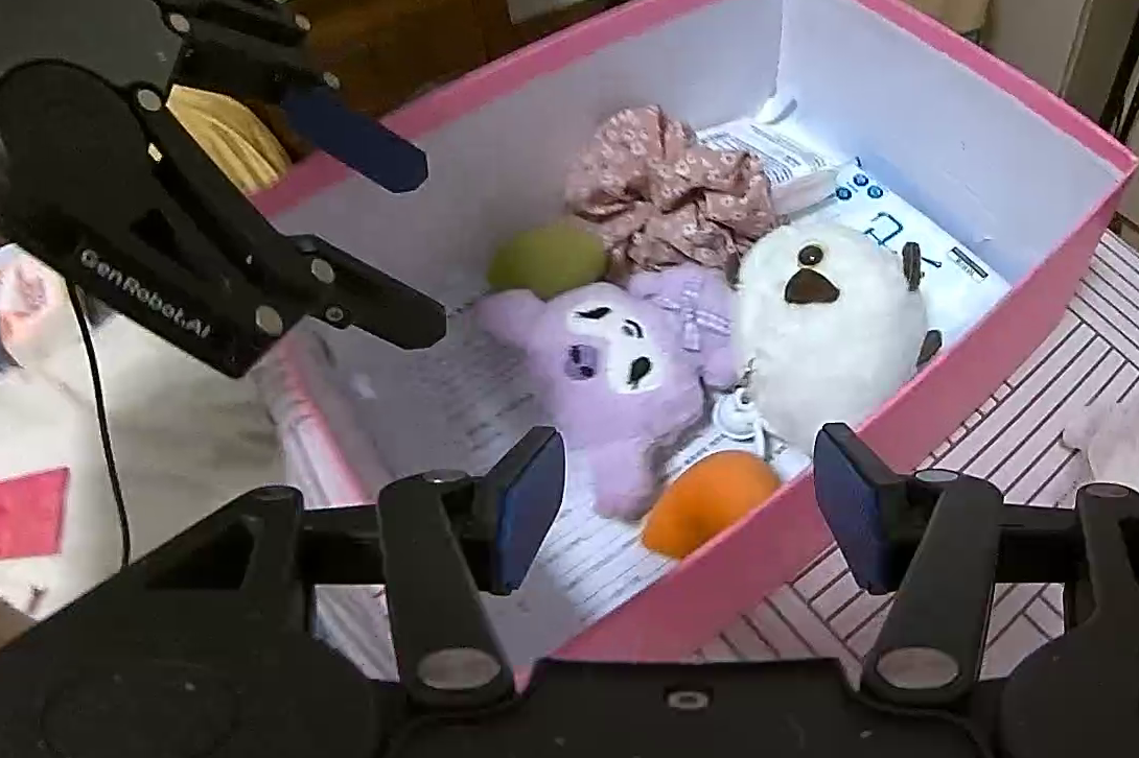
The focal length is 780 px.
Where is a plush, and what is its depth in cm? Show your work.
Position in the image: (619, 382)
Edges: (548, 415), (679, 333)
Apparent size = √((679 − 548)² + (415 − 333)²) = 155 px
Real size ≈ 6.0 cm
Distance from the camera = focal length × real size / apparent size = 780 × 6.0 / 155 = 30.2 cm
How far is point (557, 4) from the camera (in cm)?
153.9
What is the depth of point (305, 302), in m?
0.172
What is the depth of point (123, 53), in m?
0.153
